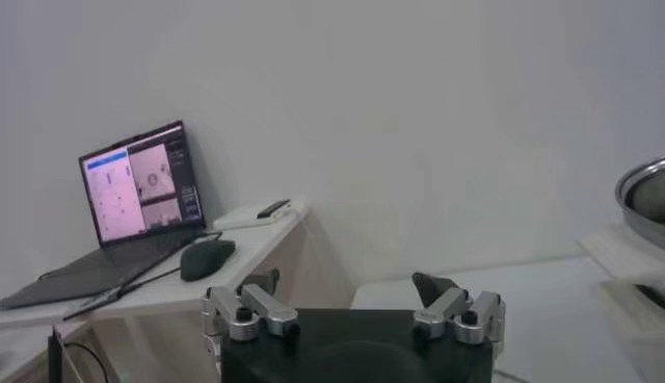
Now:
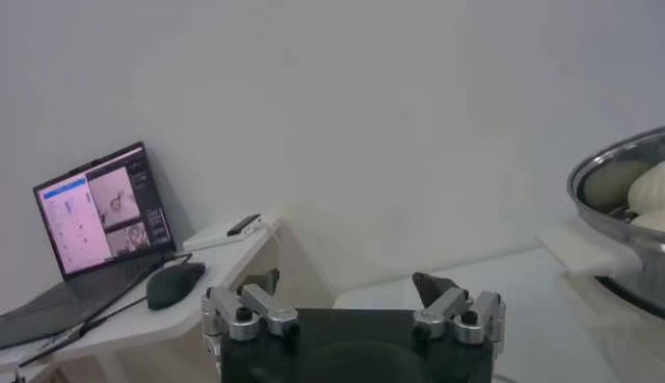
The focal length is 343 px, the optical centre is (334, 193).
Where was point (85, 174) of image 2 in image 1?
[127, 148]
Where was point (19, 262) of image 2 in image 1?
[61, 227]
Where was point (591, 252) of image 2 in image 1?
[638, 260]
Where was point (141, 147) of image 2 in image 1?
[181, 125]
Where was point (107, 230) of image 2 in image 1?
[143, 203]
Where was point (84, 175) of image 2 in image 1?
[126, 149]
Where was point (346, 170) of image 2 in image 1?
[379, 162]
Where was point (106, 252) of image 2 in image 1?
[140, 224]
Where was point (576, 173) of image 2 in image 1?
[626, 179]
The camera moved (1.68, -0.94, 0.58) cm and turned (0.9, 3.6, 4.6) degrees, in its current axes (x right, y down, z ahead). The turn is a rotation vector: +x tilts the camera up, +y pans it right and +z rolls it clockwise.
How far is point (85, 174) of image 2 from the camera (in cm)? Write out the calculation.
Match in image 1: (127, 148)
Lens distortion: small
Corrected for the turn = (127, 148) rotated by (-0.9, -3.6, -4.6) degrees = (94, 170)
Parallax in x = 94 - 85 = 9 px, too small to triangulate
Estimated depth ~ 77.0 cm
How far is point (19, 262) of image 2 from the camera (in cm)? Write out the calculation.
Match in image 1: (61, 227)
Lens distortion: small
Corrected for the turn = (61, 227) rotated by (-0.9, -3.6, -4.6) degrees = (27, 258)
Parallax in x = 27 - 19 = 8 px, too small to triangulate
Estimated depth ~ 91.5 cm
